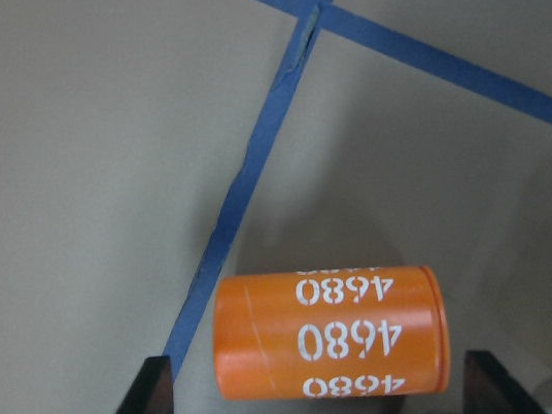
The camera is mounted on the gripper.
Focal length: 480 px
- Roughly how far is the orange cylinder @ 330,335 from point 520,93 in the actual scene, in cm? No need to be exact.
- About 12 centimeters, straight-line.
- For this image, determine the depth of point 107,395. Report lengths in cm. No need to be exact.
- Roughly 22 centimeters from the viewpoint.
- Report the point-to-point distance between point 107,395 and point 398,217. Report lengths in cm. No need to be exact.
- roughly 15 centimeters
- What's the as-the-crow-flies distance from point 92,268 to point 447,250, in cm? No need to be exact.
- I get 15 centimeters.
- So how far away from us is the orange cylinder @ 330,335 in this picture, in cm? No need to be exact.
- Depth: 16 centimeters.
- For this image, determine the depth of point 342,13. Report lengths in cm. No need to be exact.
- 19 centimeters, roughly.
